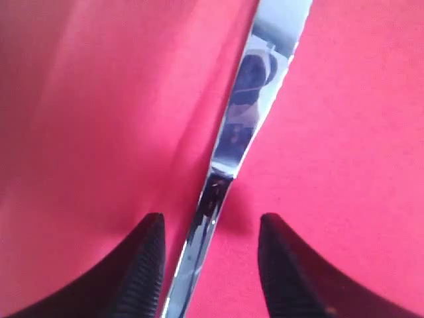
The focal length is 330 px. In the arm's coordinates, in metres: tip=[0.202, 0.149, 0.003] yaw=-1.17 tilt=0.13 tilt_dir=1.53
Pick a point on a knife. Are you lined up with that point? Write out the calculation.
Knife: at (255, 113)
Spot straight below the gripper: (217, 220)
Offset right in the image ≈ 0.012 m
Offset up in the image ≈ 0.045 m
Image right, in the arm's axes = (cos(yaw), sin(yaw)) = (cos(-1.17), sin(-1.17)) = (0.390, -0.921)
Image up, in the arm's axes = (-sin(yaw), cos(yaw)) = (0.921, 0.390)
Move = offset right · image right + offset up · image up = 0.012 · (0.390, -0.921) + 0.045 · (0.921, 0.390) = (0.046, 0.006) m
Goal = tip + move = (0.202, 0.149) + (0.046, 0.006) = (0.248, 0.155) m
Length of the move = √(0.046² + 0.006²) = 0.046 m
Lined up (within 0.02 m)? 0.046 ≥ 0.02, so no
